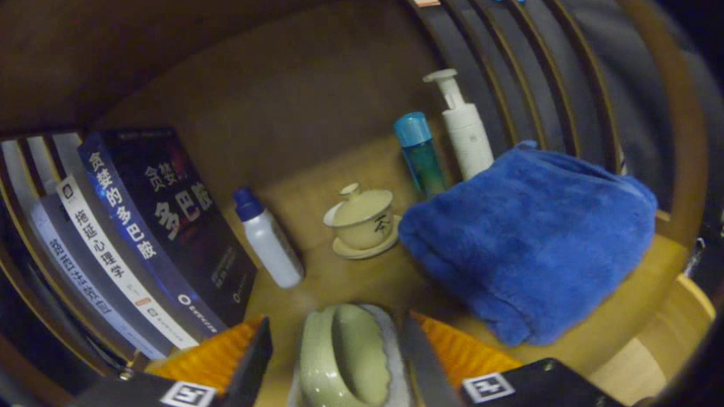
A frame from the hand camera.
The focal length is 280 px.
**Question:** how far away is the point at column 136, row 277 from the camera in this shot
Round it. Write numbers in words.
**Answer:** twenty centimetres

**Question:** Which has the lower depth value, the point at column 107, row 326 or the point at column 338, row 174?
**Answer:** the point at column 107, row 326

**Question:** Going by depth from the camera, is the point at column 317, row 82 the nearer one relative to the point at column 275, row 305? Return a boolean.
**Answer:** false

